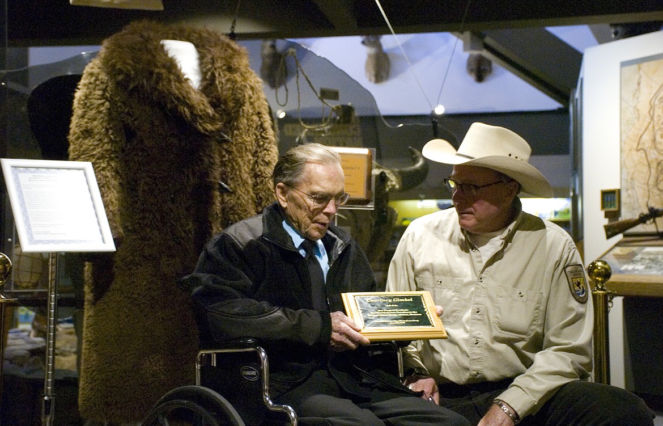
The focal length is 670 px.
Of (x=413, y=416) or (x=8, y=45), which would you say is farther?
(x=8, y=45)

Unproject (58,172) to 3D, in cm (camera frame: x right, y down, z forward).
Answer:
(-106, -16, 259)

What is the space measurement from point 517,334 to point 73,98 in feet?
7.51

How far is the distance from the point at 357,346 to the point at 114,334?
1176 mm

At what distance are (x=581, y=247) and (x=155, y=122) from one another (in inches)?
113

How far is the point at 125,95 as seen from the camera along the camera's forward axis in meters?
2.93

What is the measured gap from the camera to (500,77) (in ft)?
15.9

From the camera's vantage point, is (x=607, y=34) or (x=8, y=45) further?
(x=607, y=34)

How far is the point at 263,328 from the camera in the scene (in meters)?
2.22

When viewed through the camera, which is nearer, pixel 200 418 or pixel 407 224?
pixel 200 418

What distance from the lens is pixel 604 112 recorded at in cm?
428

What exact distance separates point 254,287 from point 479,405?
96cm

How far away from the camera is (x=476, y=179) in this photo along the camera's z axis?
2719mm

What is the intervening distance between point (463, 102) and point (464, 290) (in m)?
1.84

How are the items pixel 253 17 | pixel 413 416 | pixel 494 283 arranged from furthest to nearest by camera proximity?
pixel 253 17, pixel 494 283, pixel 413 416

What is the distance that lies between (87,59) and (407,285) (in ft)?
6.62

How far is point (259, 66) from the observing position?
12.5 feet

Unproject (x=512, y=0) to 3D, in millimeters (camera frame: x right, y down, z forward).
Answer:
(1117, -1311, 4109)

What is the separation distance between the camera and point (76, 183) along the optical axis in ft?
8.58

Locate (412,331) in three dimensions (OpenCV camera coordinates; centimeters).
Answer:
(27, 40, 227)

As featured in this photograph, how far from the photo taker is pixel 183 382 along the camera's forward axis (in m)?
3.02

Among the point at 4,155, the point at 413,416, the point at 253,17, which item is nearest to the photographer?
the point at 413,416

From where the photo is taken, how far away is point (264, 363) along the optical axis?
2111 millimetres
